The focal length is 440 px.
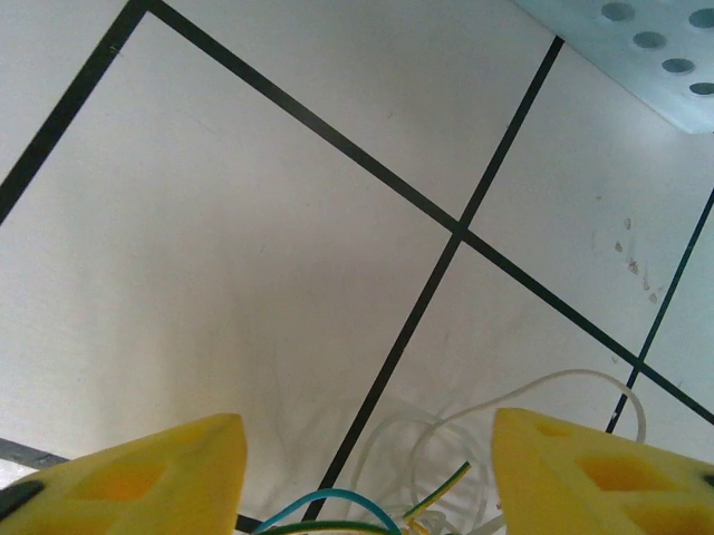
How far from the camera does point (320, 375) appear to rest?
0.394ft

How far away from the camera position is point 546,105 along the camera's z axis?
143 millimetres

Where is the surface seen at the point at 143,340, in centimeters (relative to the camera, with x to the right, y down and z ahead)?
(-5.0, 1.6, 10.2)

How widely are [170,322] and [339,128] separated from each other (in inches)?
2.56

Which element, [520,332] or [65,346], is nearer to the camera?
[65,346]

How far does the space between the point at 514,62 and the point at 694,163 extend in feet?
0.313

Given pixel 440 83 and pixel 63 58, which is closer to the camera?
pixel 63 58

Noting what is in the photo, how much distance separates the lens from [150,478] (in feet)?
0.235

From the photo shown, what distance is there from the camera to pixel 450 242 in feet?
0.435

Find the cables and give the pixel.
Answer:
[368,507]

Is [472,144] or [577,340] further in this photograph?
[577,340]

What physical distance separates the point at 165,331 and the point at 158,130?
4.7cm

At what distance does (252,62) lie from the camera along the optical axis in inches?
4.20

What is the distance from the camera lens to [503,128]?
0.137 m

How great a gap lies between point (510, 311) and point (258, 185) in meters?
0.089

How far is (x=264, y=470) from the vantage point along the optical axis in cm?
11.6

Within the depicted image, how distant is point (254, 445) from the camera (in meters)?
0.114

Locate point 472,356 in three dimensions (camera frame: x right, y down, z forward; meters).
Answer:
(0.037, 0.027, 0.139)
